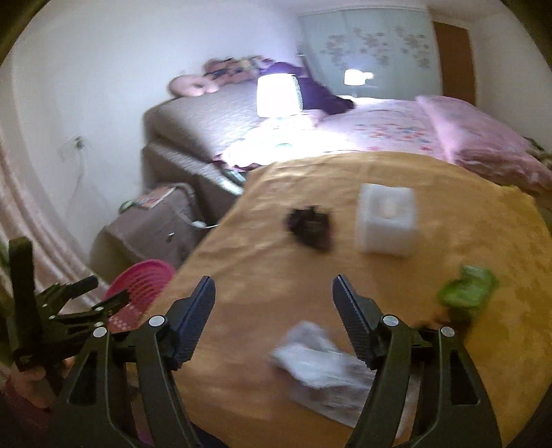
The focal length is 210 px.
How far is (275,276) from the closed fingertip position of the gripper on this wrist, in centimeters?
9.1

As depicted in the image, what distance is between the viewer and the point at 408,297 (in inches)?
6.39

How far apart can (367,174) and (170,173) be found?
3.442 feet

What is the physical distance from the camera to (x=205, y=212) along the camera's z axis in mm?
1131

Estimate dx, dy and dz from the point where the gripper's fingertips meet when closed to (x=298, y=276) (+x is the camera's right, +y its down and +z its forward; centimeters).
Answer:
(2.3, 1.4, 8.3)

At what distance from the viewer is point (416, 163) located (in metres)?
0.346

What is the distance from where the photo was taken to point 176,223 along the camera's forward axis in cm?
96.1

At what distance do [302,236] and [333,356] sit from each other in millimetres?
141

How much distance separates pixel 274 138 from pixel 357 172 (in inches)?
32.83

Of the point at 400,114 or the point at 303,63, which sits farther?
the point at 303,63

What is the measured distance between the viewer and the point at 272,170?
0.413 metres

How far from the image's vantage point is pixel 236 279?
226 millimetres

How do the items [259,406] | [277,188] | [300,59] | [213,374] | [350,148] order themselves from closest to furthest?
1. [259,406]
2. [213,374]
3. [277,188]
4. [350,148]
5. [300,59]

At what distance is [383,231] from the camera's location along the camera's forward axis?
18.8 centimetres

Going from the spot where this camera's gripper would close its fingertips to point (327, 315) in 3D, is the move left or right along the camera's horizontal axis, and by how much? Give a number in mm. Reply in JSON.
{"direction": "right", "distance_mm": 46}

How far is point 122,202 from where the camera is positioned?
988 millimetres

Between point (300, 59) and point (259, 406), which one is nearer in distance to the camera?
point (259, 406)

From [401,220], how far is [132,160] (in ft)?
4.288

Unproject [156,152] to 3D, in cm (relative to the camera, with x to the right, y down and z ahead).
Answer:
(-65.8, -41.4, 100.2)

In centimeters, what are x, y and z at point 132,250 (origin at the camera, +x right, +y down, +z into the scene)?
(-60.5, 10.2, 76.0)

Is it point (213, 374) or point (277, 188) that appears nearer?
point (213, 374)

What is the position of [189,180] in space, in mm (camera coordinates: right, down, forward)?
(-441, -242, 1020)

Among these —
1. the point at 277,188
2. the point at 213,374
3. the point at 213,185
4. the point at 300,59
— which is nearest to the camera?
the point at 213,374

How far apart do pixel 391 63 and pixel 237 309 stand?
148.27 inches

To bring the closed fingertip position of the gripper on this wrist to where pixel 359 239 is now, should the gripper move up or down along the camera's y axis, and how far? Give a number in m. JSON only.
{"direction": "up", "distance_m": 0.023}

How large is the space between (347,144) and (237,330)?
0.873 metres

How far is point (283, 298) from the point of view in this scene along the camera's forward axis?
0.197 m
